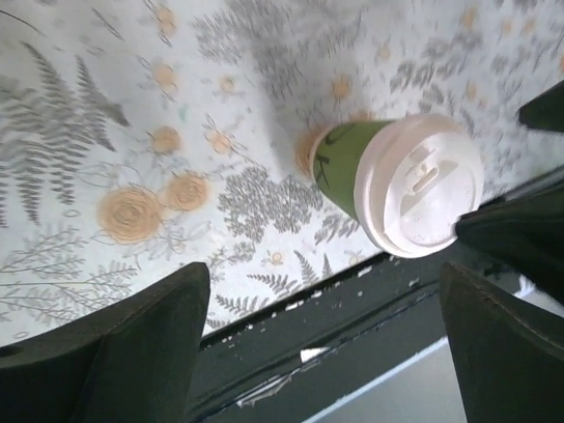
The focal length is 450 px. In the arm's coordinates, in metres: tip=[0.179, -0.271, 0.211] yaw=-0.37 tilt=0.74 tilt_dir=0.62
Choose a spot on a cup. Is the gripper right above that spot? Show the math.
Cup: pixel (396, 168)
Spot straight below the gripper: (202, 167)
Error right in the picture ≈ 0.081 m
Error up in the picture ≈ 0.014 m
Picture right, in the arm's axes = (cos(yaw), sin(yaw)) = (cos(-0.37), sin(-0.37)) = (0.932, -0.362)
Picture up, in the arm's axes = (-sin(yaw), cos(yaw)) = (0.362, 0.932)
Move = error right * picture right + error up * picture up = 0.081 * (0.932, -0.362) + 0.014 * (0.362, 0.932) = (0.081, -0.016) m
New position = tip + move = (0.179, -0.271) + (0.081, -0.016) = (0.260, -0.287) m
Distance to move = sqrt(0.081^2 + (-0.016)^2) = 0.083 m
Lined up (within 0.02 m)? 0.083 >= 0.02, so no
